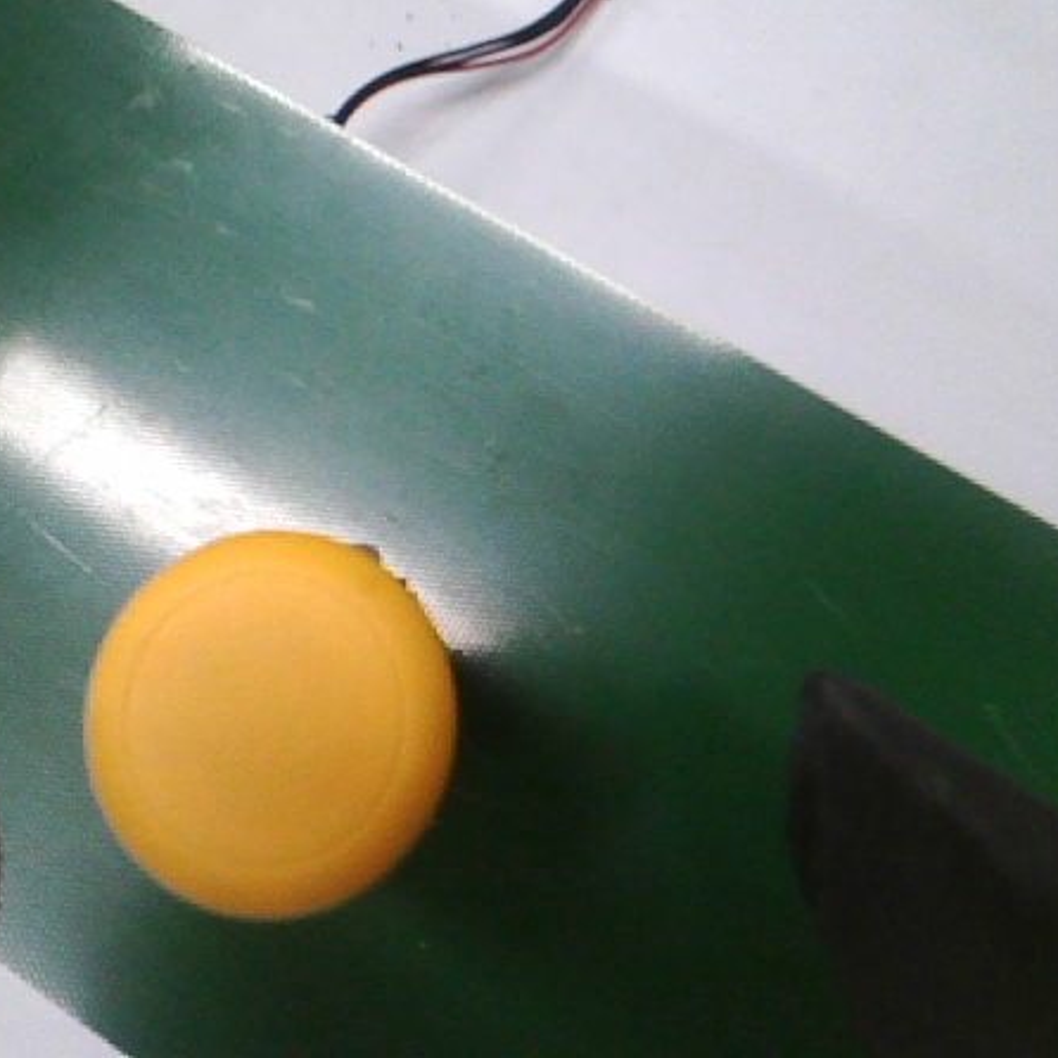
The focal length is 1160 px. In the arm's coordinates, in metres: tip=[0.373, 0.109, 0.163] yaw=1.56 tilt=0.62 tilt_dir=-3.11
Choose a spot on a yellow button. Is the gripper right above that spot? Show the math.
Yellow button: at (273, 696)
Going straight down, the gripper lands at: (409, 781)
Error right in the image ≈ -0.013 m
Error up in the image ≈ 0.008 m
Image right, in the arm's axes = (cos(yaw), sin(yaw)) = (cos(1.56), sin(1.56)) = (0.011, 1.000)
Image up, in the arm's axes = (-sin(yaw), cos(yaw)) = (-1.000, 0.011)
Move = error right * image right + error up * image up = -0.013 * (0.011, 1.000) + 0.008 * (-1.000, 0.011) = (-0.008, -0.013) m
New position = tip + move = (0.373, 0.109) + (-0.008, -0.013) = (0.365, 0.096) m
Distance to move = sqrt((-0.008)^2 + (-0.013)^2) = 0.015 m
Lined up (within 0.02 m)? 0.015 < 0.02, so yes
